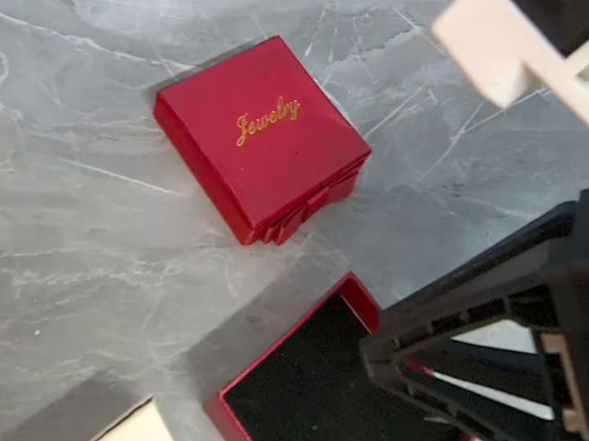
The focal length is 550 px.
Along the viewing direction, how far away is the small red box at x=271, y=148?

The depth is 28.4 cm.

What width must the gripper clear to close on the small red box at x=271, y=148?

I'd estimate 8.5 cm.

